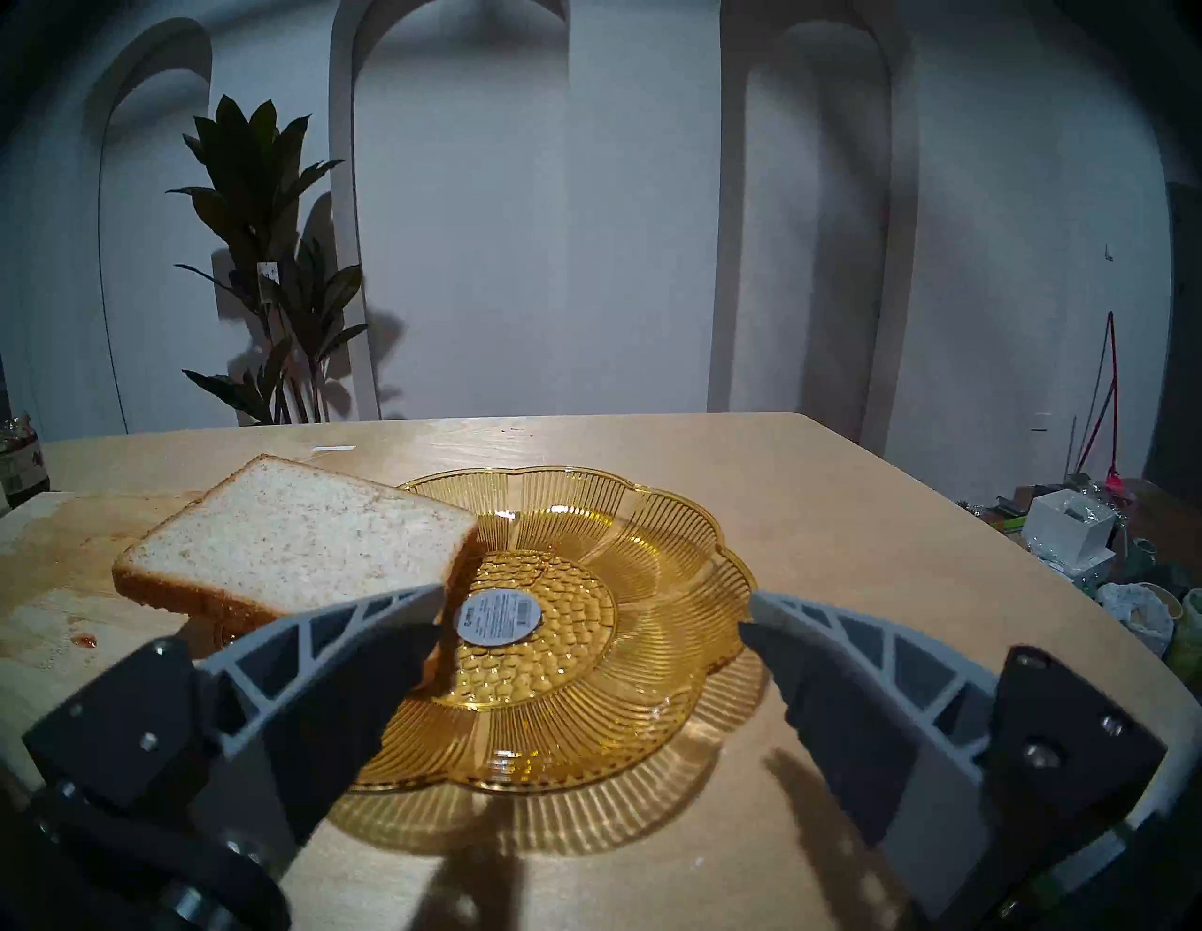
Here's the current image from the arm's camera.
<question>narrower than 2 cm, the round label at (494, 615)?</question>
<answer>No</answer>
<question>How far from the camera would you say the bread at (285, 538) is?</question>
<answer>18.9 cm</answer>
